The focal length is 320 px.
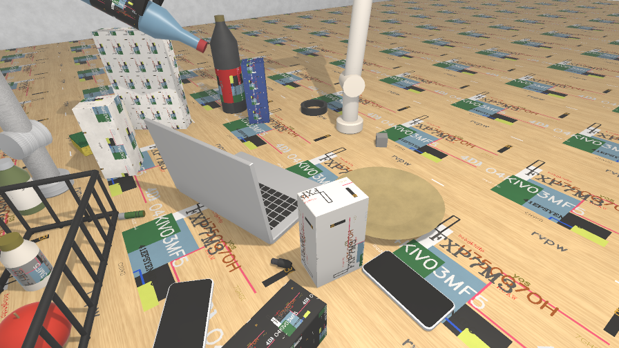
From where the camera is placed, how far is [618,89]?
1217mm

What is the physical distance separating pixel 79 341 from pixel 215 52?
0.85 meters

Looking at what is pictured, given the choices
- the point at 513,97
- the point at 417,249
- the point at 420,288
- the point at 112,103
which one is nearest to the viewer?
the point at 420,288

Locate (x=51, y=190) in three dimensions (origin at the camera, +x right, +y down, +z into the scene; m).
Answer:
(-0.604, 0.038, 0.740)

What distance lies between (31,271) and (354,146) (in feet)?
2.44

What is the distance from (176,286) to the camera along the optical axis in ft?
1.73

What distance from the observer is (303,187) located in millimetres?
736

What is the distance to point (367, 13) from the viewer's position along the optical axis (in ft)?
2.63

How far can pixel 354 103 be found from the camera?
3.067 feet

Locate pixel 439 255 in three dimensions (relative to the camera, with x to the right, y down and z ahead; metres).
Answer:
(0.236, 0.148, 0.573)

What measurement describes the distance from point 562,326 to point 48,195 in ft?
3.39

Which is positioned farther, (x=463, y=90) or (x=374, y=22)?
(x=374, y=22)

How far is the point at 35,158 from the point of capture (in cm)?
71.0

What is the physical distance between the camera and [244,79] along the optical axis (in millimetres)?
970

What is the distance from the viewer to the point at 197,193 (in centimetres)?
68.6

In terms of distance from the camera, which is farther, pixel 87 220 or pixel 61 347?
pixel 87 220

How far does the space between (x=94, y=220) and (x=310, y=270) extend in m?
0.40
